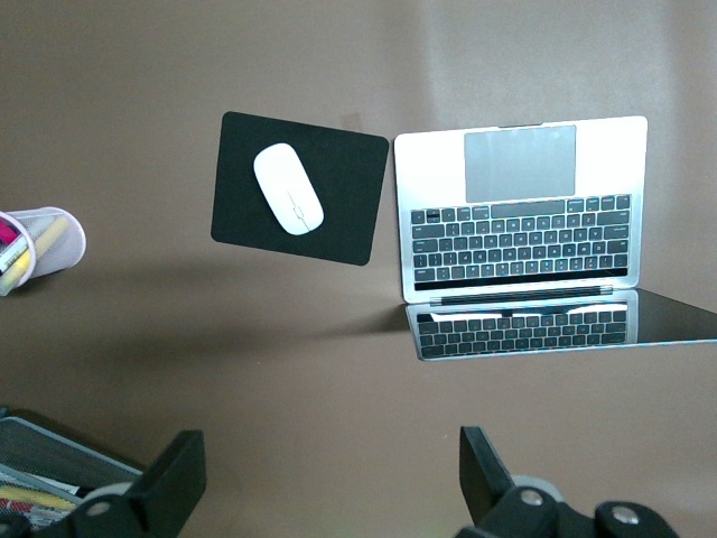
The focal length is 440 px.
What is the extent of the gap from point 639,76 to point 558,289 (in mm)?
268

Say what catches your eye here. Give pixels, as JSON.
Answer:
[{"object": "mesh tray", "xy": [43, 463]}]

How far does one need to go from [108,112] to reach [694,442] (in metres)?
0.890

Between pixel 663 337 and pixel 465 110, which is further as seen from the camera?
pixel 465 110

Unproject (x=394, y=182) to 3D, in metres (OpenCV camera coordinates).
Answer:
(0.041, -0.114, 0.539)

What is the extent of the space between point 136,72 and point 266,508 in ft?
2.019

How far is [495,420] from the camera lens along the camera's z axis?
1.970 ft

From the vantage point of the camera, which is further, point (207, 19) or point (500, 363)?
point (500, 363)

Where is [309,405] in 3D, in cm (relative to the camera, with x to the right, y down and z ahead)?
(-7.2, 18.2, 60.2)

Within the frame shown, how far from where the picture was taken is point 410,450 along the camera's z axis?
2.009ft

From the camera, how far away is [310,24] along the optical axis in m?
0.505

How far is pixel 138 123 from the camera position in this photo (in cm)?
53.2

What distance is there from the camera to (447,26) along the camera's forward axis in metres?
0.502

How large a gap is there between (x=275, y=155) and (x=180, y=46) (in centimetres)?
17.0

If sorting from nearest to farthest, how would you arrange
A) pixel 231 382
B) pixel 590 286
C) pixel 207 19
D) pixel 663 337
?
pixel 663 337
pixel 207 19
pixel 590 286
pixel 231 382

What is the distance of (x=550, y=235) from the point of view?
543 millimetres

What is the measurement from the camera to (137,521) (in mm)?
100

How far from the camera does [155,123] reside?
53.1cm
